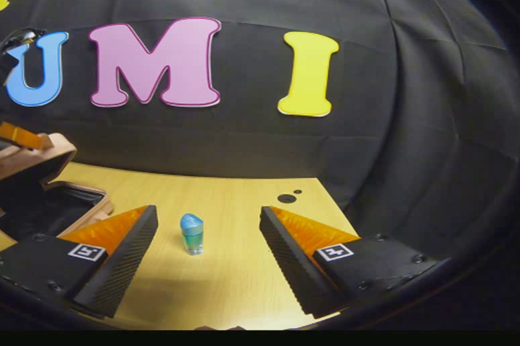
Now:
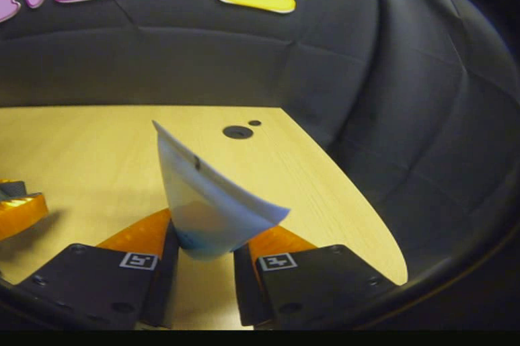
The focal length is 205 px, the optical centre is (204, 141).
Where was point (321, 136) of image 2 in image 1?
[345, 193]
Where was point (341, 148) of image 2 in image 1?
[360, 202]
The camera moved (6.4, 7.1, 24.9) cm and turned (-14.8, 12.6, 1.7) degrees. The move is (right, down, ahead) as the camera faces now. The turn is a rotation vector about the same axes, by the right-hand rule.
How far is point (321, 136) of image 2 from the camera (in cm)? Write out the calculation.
In image 1: (345, 193)
Lens distortion: too large to triangulate
Depth ≈ 61.2 cm
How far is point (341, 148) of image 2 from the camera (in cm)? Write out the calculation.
In image 1: (360, 202)
Lens distortion: too large to triangulate
Depth ≈ 58.4 cm
